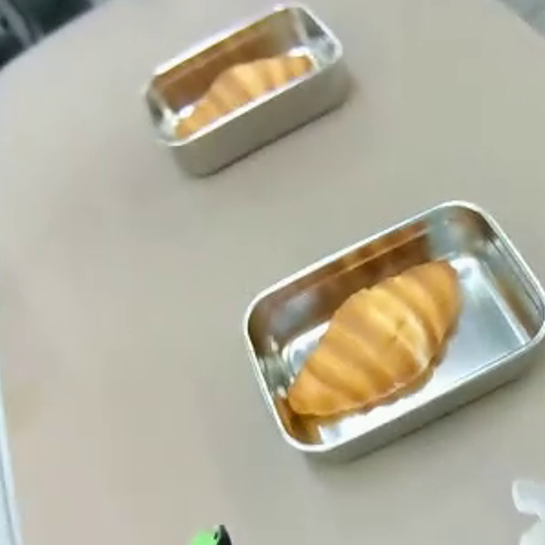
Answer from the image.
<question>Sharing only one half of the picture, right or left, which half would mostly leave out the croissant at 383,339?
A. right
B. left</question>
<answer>B</answer>
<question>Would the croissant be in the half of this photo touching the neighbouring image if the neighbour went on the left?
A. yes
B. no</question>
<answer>B</answer>
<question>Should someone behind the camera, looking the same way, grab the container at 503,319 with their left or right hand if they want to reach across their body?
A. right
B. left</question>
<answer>B</answer>
